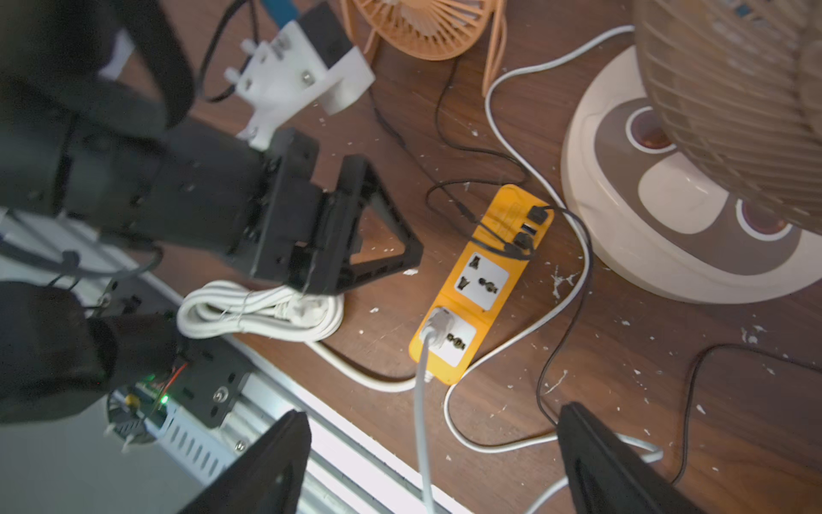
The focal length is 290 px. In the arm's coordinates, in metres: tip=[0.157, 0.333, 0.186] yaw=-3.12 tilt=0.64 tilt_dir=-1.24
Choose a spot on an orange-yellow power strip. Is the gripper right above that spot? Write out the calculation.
Orange-yellow power strip: pixel (483, 277)
Going straight down, the gripper lands at: (458, 353)
Error right in the picture ≈ 0.020 m
Error up in the picture ≈ 0.057 m
Picture right, in the arm's axes = (cos(yaw), sin(yaw)) = (cos(-3.12), sin(-3.12)) = (-1.000, -0.022)
Picture up, in the arm's axes = (-sin(yaw), cos(yaw)) = (0.022, -1.000)
Move = error right × picture right + error up × picture up = 0.020 × (-1.000, -0.022) + 0.057 × (0.022, -1.000) = (-0.019, -0.057) m
Target = tip + move = (0.157, 0.333) + (-0.019, -0.057) = (0.138, 0.276) m
Distance to move = √((-0.019)² + (-0.057)²) = 0.060 m
Lined up (within 0.02 m)? 0.060 ≥ 0.02, so no
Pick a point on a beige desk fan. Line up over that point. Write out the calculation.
Beige desk fan: pixel (432, 29)
Going straight down, the gripper lands at: (458, 353)
Error right in the picture ≈ -0.020 m
Error up in the picture ≈ 0.257 m
Picture right, in the arm's axes = (cos(yaw), sin(yaw)) = (cos(-3.12), sin(-3.12)) = (-1.000, -0.022)
Picture up, in the arm's axes = (-sin(yaw), cos(yaw)) = (0.022, -1.000)
Move = error right × picture right + error up × picture up = -0.020 × (-1.000, -0.022) + 0.257 × (0.022, -1.000) = (0.026, -0.257) m
Target = tip + move = (0.157, 0.333) + (0.026, -0.257) = (0.183, 0.076) m
Distance to move = √(0.026² + (-0.257)²) = 0.258 m
Lined up already (within 0.02 m)? 0.258 ≥ 0.02, so no
